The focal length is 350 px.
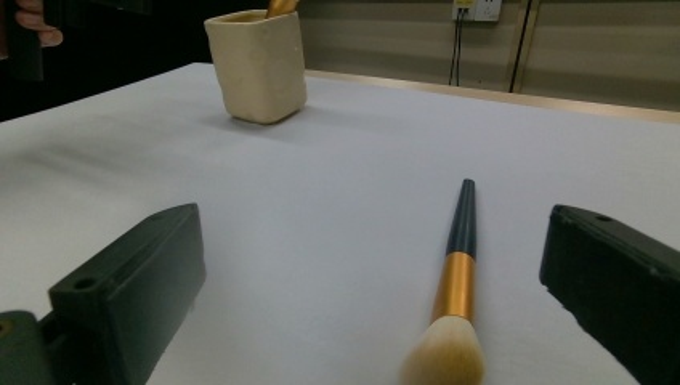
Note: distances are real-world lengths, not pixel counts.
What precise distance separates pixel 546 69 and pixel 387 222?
1.372 m

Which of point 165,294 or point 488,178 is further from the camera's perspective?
point 488,178

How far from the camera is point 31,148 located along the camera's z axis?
15.17 inches

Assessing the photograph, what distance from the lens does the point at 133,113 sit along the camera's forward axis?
1.510ft

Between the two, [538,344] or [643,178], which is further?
[643,178]

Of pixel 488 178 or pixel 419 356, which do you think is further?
pixel 488 178

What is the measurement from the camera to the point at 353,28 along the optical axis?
5.093ft

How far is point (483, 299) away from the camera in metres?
0.185

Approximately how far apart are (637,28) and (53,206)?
154.3cm

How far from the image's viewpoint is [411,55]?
4.874 feet

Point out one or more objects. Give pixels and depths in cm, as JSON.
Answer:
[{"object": "gold ferrule", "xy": [456, 284], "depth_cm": 17.3}]

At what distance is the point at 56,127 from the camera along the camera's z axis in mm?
437

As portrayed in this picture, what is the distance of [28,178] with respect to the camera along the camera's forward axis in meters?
0.327

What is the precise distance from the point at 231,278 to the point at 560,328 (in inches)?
6.96

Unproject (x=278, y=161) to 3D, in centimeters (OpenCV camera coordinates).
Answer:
(-5.7, -2.9, 32.6)

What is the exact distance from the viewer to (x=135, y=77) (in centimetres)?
84.1

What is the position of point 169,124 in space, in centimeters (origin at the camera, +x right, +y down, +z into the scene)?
(-20.6, -8.2, 42.0)

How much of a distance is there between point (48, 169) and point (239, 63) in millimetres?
215
